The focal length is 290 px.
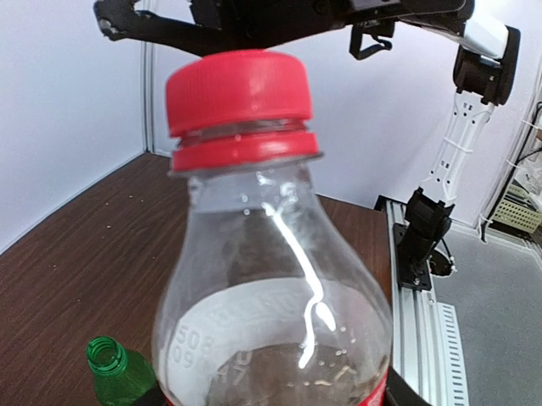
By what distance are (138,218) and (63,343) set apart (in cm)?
29.7

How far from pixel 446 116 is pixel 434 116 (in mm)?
33

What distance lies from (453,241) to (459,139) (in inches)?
13.01

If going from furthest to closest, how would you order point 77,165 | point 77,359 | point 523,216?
point 523,216, point 77,165, point 77,359

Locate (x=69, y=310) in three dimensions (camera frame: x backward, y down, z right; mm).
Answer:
(-325, 146, -309)

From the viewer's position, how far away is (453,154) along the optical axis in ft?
1.291

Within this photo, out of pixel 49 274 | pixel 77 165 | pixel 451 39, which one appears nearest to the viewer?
pixel 451 39

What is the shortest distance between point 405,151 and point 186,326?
2.293ft

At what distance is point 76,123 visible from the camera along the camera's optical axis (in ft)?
1.722

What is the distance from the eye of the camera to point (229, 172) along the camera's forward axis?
0.153ft

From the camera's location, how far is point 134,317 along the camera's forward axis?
34.7 centimetres

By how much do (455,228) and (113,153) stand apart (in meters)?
0.946

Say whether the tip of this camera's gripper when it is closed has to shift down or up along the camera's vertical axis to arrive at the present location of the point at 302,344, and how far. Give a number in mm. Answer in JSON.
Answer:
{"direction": "up", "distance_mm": 30}

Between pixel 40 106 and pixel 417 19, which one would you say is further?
pixel 40 106

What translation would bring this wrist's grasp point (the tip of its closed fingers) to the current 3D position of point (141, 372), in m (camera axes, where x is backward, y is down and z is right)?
(-0.094, 0.077, -0.112)

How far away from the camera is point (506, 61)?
276 millimetres

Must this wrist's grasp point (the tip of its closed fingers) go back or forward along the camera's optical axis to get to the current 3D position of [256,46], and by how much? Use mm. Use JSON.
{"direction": "forward", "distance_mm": 35}

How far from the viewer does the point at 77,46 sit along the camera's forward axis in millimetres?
447

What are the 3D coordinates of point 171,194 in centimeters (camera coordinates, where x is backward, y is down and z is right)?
(-61.2, -3.9, -24.1)

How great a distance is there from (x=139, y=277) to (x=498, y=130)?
825 millimetres

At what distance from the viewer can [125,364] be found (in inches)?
6.61

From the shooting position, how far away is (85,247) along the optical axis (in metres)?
0.434

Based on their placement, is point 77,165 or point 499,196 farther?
point 499,196

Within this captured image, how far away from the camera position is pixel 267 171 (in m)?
0.048

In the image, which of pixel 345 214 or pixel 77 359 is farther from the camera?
pixel 345 214

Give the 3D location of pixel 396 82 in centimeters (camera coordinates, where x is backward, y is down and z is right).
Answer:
(-56.5, -29.5, 27.0)

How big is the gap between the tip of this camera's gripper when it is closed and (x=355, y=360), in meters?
0.052
